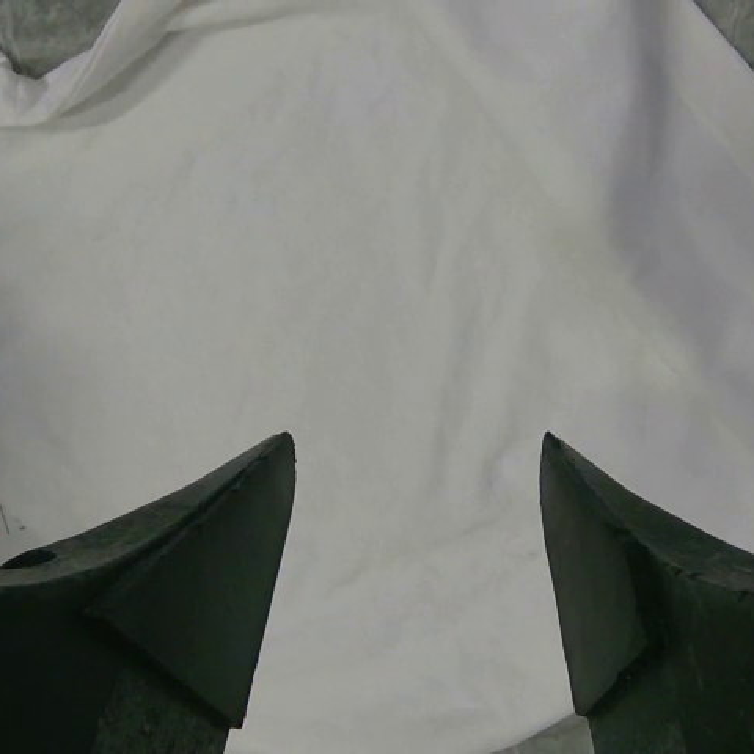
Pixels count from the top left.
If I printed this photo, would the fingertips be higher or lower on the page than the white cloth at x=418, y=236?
Lower.
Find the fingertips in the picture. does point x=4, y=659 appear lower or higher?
Lower.
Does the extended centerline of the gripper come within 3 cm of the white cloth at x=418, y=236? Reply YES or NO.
NO.
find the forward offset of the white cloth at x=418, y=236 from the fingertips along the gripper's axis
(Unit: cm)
15.9 cm.
